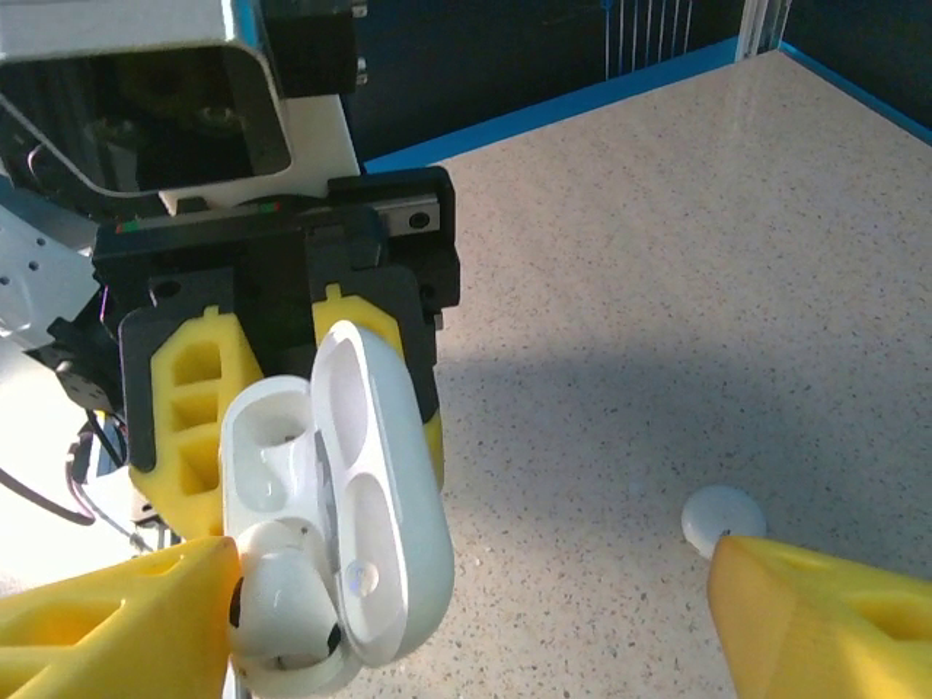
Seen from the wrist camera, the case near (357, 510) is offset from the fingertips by 0.8 inches to the left.
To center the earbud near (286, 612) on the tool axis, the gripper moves 1.2 inches to the left and 0.1 inches down.
